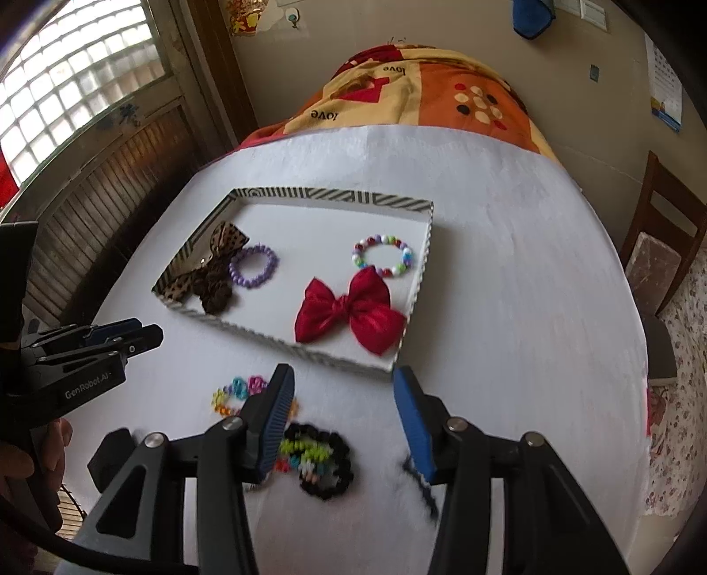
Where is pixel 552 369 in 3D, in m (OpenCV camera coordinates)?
(0.216, 0.070, 0.209)

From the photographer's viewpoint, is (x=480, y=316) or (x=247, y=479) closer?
(x=247, y=479)

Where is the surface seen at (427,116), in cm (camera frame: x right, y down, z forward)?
(15.3, -32.6, 37.9)

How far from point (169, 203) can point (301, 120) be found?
0.417m

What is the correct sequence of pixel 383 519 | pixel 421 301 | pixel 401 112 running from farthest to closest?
pixel 401 112 > pixel 421 301 > pixel 383 519

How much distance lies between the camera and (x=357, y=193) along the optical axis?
0.345m

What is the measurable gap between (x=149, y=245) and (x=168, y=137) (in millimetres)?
336

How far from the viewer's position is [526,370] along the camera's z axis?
21.6 cm

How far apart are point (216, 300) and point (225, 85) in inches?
28.70

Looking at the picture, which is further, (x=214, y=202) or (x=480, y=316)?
(x=214, y=202)

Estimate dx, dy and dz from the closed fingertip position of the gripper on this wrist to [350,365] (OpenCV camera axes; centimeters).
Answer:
(0.6, 1.7, 9.4)

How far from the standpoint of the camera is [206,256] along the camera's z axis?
1.215ft

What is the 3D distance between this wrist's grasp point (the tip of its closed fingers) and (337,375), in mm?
121

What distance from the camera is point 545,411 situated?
18.9 centimetres

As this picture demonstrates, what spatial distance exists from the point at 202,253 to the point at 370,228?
255mm

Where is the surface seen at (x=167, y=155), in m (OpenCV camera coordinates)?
(-0.456, -0.383, 0.526)

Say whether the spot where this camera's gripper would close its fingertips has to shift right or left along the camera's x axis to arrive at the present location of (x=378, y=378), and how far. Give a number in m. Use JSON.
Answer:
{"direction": "right", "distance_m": 0.032}

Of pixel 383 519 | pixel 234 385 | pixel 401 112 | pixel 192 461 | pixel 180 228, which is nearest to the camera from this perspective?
pixel 192 461

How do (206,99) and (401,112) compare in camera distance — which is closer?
(401,112)

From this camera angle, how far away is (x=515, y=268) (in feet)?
0.924

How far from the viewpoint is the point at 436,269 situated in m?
0.298

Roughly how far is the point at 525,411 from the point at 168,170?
84.9cm

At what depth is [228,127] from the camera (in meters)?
0.667

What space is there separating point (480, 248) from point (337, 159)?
26.1 cm

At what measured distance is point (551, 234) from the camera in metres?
0.294

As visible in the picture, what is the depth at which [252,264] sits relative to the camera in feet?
1.130

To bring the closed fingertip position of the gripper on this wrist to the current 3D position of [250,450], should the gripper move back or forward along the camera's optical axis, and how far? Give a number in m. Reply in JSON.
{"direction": "back", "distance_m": 0.061}
